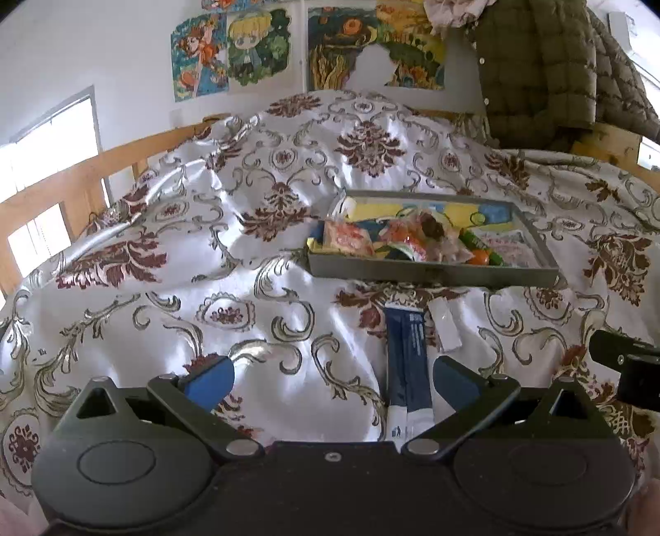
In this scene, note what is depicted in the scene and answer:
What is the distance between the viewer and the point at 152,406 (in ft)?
0.24

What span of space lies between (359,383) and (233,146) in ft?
2.23

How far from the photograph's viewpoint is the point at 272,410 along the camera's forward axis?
0.761 feet

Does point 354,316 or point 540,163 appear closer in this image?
point 354,316

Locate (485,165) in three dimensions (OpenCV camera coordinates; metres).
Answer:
(0.377, -0.295, 0.662)

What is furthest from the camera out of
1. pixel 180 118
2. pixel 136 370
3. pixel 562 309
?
pixel 180 118

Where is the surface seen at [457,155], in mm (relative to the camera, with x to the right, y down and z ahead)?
(296, -310, 653)

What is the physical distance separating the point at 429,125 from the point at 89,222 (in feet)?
2.71

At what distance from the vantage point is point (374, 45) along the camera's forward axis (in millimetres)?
899

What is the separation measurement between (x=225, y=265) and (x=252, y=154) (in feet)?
1.20

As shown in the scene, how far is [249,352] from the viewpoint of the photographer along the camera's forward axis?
268 millimetres

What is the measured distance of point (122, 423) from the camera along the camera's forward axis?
57mm

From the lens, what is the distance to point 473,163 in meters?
0.65

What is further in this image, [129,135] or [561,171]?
[129,135]

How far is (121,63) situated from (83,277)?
1.35m

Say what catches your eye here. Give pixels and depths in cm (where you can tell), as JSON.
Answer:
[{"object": "wooden bed rail", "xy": [62, 193]}, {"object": "small white packet", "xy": [445, 326], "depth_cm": 31.5}, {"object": "dark blue snack packet", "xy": [407, 362], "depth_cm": 28.3}, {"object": "shallow grey tray", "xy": [428, 274], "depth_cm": 39.3}]

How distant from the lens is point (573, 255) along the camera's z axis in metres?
0.39

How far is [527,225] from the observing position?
18.16 inches
